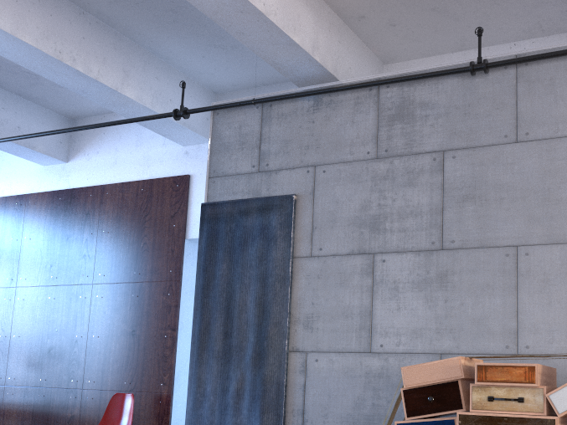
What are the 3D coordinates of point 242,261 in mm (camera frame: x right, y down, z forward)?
(-312, 376, 5678)

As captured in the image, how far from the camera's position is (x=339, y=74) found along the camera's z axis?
5882mm

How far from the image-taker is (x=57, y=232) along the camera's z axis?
8300 millimetres

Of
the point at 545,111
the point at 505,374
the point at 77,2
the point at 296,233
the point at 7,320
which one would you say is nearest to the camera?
the point at 505,374

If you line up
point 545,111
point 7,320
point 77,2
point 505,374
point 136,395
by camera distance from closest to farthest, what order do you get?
1. point 505,374
2. point 545,111
3. point 77,2
4. point 136,395
5. point 7,320

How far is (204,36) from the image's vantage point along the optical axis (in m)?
6.42

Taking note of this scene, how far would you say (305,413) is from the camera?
5.16 metres

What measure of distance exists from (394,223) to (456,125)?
0.80 meters

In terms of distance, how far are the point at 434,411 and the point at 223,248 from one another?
236 cm

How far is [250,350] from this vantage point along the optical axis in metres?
5.45

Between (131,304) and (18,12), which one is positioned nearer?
(18,12)

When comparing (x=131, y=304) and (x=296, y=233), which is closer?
(x=296, y=233)

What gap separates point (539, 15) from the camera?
5.70 m

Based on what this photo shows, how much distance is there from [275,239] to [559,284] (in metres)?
2.08

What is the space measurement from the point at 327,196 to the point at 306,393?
1.44 meters

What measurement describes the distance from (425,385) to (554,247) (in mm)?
1269

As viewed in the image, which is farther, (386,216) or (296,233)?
(296,233)

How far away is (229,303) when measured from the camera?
566 cm

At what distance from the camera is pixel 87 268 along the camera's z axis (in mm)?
7948

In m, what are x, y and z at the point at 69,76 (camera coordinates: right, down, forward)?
(-1.71, -1.08, 6.15)

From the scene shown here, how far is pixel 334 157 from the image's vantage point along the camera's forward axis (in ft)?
18.1

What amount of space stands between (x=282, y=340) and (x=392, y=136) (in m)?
1.67

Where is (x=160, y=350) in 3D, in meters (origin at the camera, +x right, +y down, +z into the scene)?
(-1.19, 1.35, 7.22)
